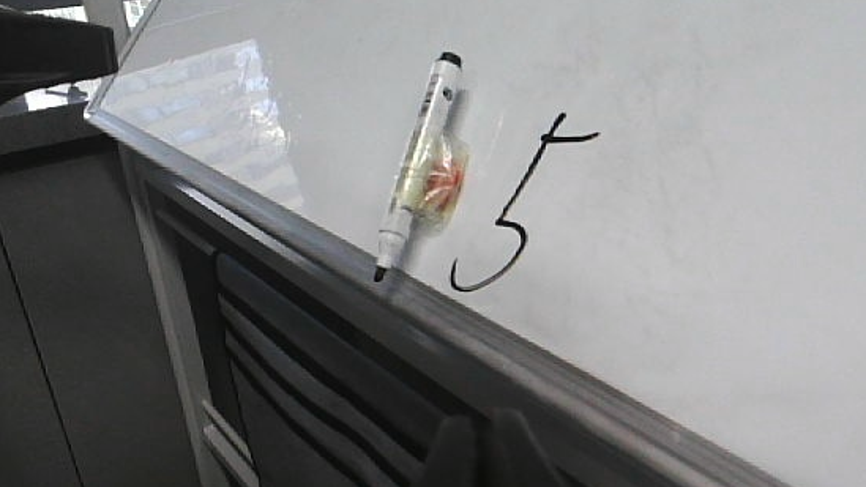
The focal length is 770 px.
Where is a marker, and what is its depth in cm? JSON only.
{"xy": [426, 137], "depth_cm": 39.9}
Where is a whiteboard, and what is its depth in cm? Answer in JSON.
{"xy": [756, 256], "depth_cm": 28.5}
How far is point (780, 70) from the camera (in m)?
0.308
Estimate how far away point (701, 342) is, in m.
0.286
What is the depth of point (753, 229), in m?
0.290
